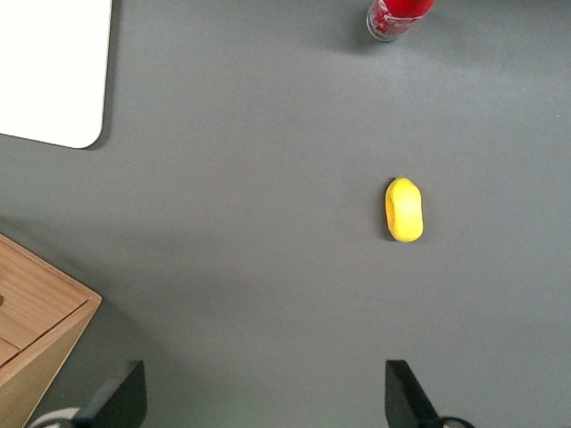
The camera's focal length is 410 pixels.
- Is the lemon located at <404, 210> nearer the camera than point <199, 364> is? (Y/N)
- Y
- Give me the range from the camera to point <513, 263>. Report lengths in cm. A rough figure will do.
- It's roughly 58 centimeters from the lens.
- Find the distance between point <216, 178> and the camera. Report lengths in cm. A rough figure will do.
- Point <216, 178> sits about 56 centimeters away.
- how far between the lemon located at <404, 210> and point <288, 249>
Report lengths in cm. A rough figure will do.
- About 17 centimeters.
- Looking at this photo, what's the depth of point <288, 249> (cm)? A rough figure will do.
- Estimated at 58 centimeters.
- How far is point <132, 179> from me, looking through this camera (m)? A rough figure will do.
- That's 0.56 meters.
